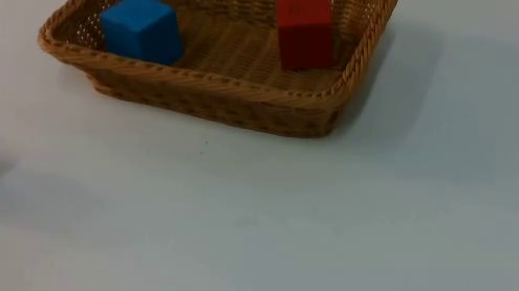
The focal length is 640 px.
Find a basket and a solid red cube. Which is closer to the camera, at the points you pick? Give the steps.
Basket: pixel (228, 79), depth ≈ 52.0 cm
Solid red cube: pixel (304, 14), depth ≈ 57.8 cm
Compare the depths: 52.0 < 57.8
Closer to the camera: basket
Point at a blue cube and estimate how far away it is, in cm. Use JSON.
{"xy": [138, 26], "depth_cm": 57.4}
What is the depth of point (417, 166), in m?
0.537
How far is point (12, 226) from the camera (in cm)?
50.7
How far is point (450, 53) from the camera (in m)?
0.637
